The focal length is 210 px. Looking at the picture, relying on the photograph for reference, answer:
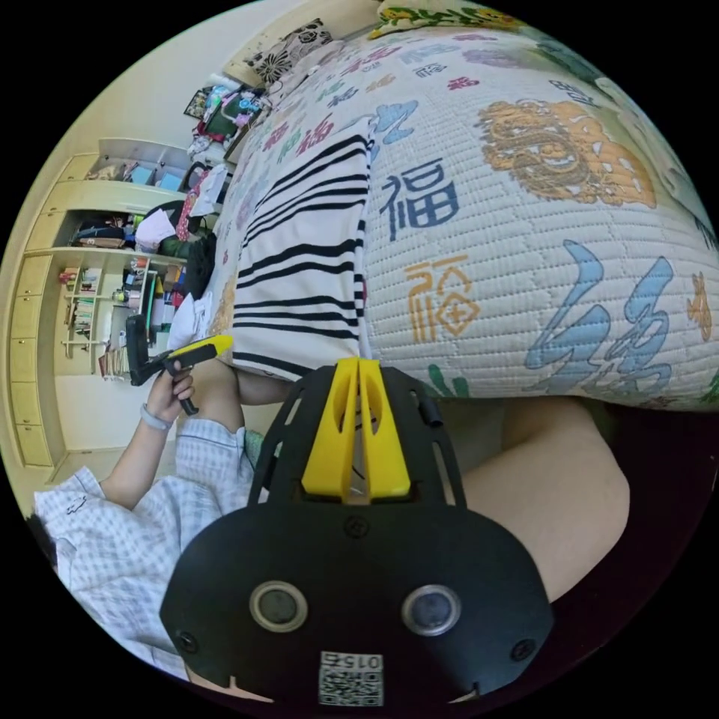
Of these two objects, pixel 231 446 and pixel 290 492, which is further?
pixel 231 446

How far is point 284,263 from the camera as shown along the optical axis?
8.46 inches

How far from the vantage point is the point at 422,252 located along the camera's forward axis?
0.14 meters

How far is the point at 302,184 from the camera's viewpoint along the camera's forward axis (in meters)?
0.20

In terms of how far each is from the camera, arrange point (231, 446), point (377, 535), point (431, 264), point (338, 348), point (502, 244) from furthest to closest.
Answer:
1. point (231, 446)
2. point (338, 348)
3. point (431, 264)
4. point (502, 244)
5. point (377, 535)

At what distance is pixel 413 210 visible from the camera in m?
0.15

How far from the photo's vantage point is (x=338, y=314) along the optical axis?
0.614 ft

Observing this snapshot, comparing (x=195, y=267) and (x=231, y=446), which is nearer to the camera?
(x=231, y=446)

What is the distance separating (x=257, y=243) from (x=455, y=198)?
0.26 m

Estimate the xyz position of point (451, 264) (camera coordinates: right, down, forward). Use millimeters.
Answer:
(65, -72, 131)

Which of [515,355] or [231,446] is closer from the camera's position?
[515,355]

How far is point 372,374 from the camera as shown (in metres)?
0.11

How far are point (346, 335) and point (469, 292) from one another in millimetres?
107

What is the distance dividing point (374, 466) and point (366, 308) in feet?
0.47

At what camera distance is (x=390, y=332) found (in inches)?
6.80

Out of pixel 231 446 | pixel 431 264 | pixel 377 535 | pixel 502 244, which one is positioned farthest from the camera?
pixel 231 446

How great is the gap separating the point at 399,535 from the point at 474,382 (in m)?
0.14

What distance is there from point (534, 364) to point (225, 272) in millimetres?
646

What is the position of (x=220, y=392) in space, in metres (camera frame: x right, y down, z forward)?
(-0.336, 0.064, 0.438)

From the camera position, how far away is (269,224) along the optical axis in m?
0.23

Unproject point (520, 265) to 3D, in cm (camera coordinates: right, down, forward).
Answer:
(10.3, -6.4, 10.1)

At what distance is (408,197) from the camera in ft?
0.49

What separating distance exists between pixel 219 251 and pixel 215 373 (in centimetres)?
41.9
